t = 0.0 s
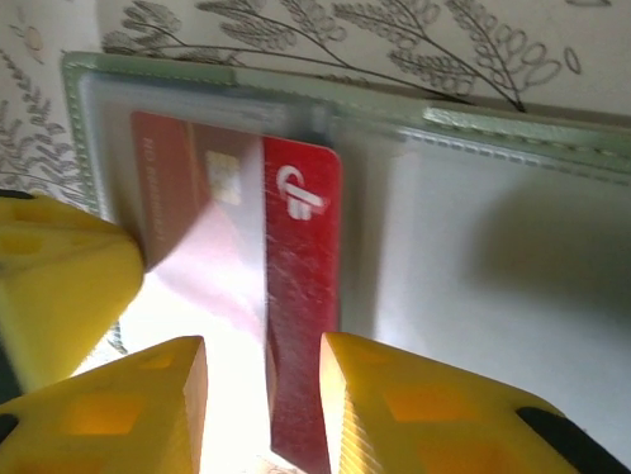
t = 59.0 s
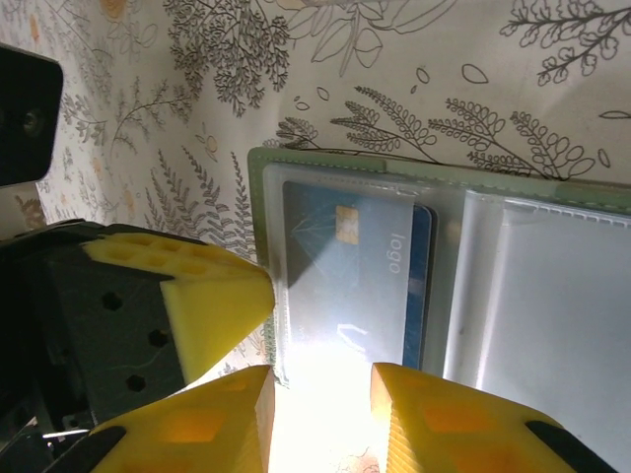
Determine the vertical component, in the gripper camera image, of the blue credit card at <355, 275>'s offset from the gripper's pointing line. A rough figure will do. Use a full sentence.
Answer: For the arm to point straight at the blue credit card at <355, 275>, its up/down shift in the gripper's own frame is 1 cm up.
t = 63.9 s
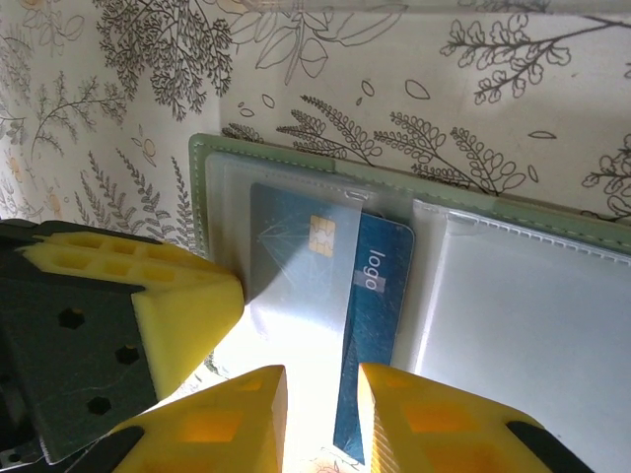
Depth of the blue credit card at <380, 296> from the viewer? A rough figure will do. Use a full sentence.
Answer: The z-distance from the camera to the blue credit card at <380, 296> is 10 cm.
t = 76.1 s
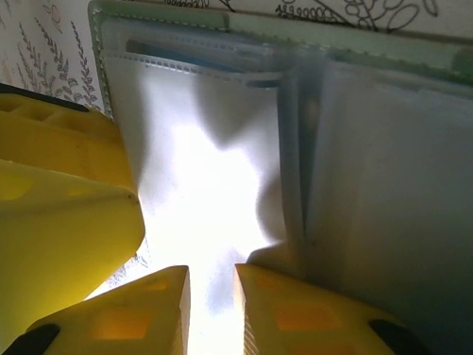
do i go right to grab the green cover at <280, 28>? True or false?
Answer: true
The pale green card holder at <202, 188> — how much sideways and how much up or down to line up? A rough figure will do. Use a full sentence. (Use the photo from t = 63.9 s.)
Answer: The lateral and vertical move bringing the gripper in line with the pale green card holder at <202, 188> is 4 cm left and 3 cm up.
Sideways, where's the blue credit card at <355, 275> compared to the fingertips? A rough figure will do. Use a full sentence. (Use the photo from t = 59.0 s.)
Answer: The sideways correction needed to align the end effector with the blue credit card at <355, 275> is 1 cm right.
